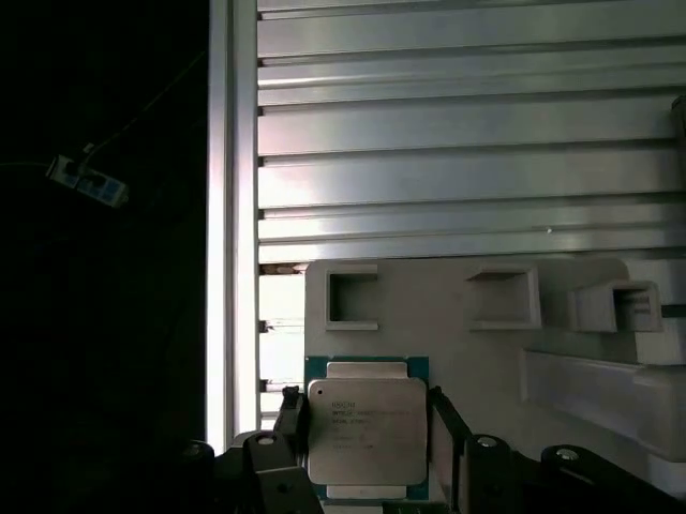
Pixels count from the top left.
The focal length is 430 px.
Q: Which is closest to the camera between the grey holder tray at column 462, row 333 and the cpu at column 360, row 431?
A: the cpu
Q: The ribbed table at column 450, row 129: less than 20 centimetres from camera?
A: no
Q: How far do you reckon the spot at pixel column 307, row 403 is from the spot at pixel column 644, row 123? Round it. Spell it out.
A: thirty-one centimetres
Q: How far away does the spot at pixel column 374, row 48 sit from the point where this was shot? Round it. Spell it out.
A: thirty-two centimetres
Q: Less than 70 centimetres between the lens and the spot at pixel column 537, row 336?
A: yes
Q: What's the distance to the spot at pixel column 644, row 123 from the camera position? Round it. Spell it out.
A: thirty centimetres
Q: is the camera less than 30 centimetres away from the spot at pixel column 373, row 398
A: yes
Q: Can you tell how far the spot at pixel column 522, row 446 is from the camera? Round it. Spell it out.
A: twenty-seven centimetres
